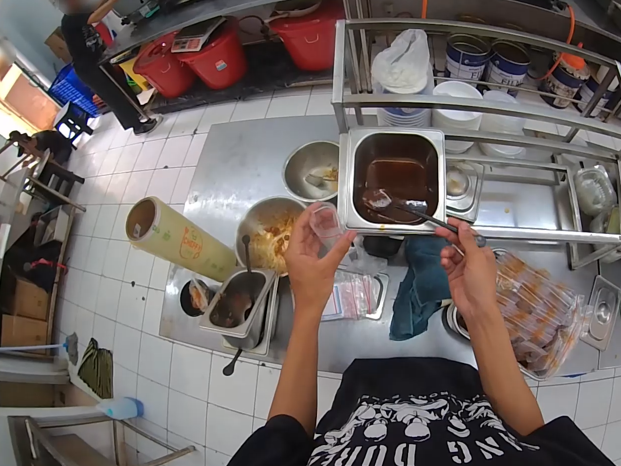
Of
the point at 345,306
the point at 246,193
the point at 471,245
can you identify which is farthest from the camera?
the point at 246,193

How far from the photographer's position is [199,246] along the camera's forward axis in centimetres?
62.5

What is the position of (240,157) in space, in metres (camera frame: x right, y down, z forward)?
(-0.216, -0.227, 0.892)

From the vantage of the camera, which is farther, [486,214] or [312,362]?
[486,214]

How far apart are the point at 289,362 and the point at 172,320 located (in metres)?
0.52

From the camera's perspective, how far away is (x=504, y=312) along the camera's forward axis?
0.51 metres

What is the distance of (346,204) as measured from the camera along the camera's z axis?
1.612ft

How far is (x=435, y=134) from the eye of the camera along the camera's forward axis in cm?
47.0

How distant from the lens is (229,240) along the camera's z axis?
31.29 inches

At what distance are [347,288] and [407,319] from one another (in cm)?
14.7

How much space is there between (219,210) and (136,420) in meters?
1.77

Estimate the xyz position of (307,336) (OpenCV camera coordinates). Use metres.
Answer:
(-0.006, 0.143, 0.407)

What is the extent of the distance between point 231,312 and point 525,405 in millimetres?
580

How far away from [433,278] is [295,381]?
380 mm

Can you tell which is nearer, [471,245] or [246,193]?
[471,245]

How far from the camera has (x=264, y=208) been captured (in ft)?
2.48

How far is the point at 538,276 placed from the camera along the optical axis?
519 mm

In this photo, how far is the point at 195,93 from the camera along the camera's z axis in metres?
2.19

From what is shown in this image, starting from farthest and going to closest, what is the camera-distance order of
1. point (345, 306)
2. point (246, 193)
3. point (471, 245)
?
point (246, 193) → point (345, 306) → point (471, 245)

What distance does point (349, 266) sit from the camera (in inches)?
26.37

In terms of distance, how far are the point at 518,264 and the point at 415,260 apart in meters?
0.24

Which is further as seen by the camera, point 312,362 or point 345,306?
point 345,306

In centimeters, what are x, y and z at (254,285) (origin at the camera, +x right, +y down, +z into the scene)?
(-12.6, 11.6, 66.9)
